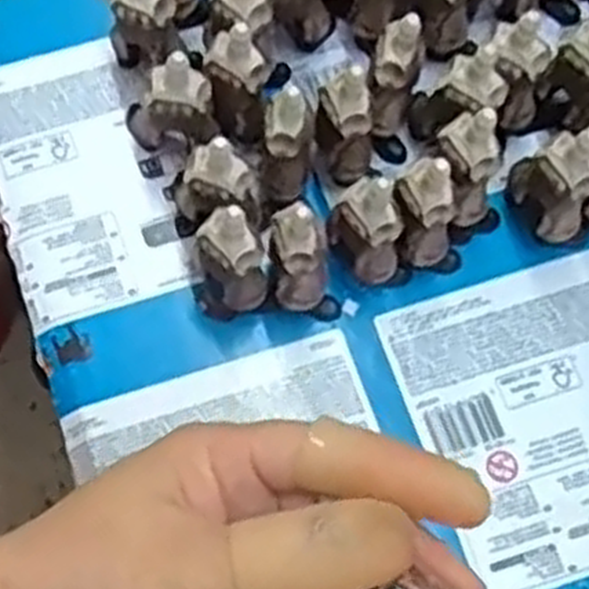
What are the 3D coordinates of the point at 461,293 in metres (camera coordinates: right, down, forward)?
(0.060, 0.000, 0.372)

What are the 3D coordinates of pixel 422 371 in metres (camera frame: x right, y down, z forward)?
(0.045, 0.028, 0.361)

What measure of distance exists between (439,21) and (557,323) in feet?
0.39

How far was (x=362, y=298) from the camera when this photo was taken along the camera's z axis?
0.37 metres

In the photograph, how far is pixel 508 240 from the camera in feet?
1.25

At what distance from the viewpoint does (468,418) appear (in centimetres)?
35.7

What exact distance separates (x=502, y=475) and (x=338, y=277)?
0.299ft

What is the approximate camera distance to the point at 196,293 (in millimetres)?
365

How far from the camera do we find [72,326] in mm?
356

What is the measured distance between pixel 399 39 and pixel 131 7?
9.3cm

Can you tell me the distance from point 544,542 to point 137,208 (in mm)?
189

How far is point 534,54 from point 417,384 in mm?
120

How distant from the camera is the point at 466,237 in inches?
14.90

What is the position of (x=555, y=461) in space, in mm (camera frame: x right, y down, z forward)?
(91, 59, 353)

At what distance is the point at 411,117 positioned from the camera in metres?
0.38

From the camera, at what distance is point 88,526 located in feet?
0.85

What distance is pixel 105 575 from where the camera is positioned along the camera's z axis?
0.25m
